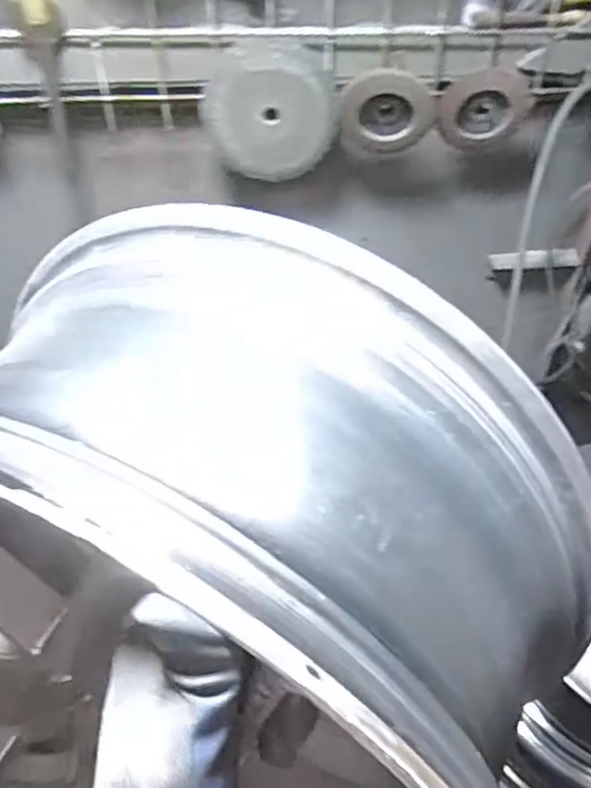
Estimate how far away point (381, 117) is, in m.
0.644
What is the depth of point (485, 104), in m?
0.658
